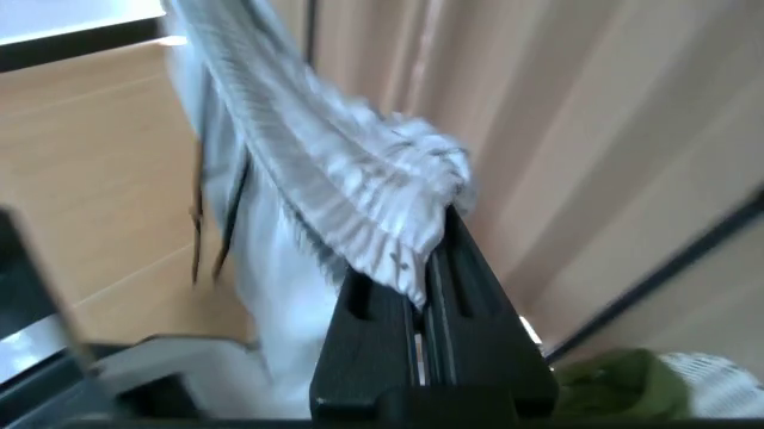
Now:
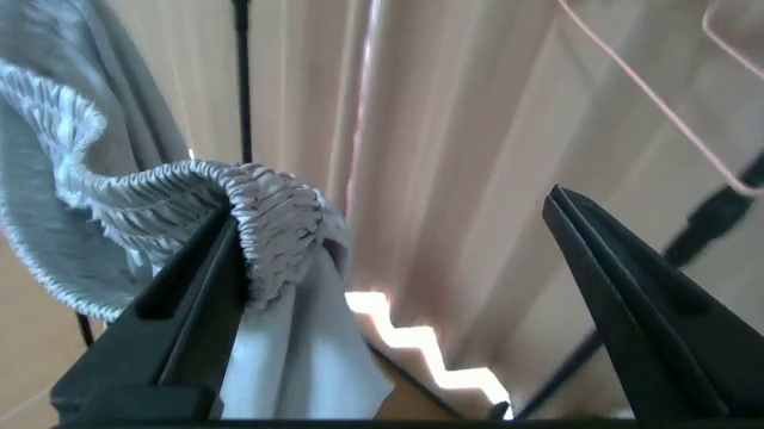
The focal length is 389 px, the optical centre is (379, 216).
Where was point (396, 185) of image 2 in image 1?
[454, 120]
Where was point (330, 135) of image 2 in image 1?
[391, 63]
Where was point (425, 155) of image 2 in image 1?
[489, 89]
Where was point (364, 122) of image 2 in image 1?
[429, 50]
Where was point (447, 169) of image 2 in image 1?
[510, 106]
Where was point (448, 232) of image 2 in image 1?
[502, 173]
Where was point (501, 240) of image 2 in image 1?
[557, 184]
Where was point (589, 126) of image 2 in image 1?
[678, 64]
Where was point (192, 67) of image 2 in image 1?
out of view
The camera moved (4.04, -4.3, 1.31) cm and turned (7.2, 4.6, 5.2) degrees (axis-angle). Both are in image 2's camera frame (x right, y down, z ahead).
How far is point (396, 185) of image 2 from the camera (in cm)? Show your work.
Match in image 1: (454, 120)
Lens distortion: small
With the camera's turn undone = (454, 120) rotated by (-7.2, -4.6, -5.2) degrees = (414, 167)
Shift in x = 414 - 396 = 18 px
Pixels from centre = 414 - 379 = 35 px
Depth = (focal length × move right - pixels from centre × move ahead) / shift = (389 × 4.04 - 35 × 1.31) / 18 = (1571.56 - 45.85) / 18 = 1525.71 / 18 = 84.8 cm
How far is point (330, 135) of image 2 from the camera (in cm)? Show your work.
Match in image 1: (391, 63)
Lens distortion: small
With the camera's turn undone = (391, 63) rotated by (-7.2, -4.6, -5.2) degrees = (349, 118)
Shift in x = 349 - 330 = 19 px
Pixels from centre = 349 - 379 = -30 px
Depth = (focal length × move right - pixels from centre × move ahead) / shift = (389 × 4.04 - (-30) × 1.31) / 19 = (1571.56 - (-39.3)) / 19 = 1610.86 / 19 = 84.8 cm
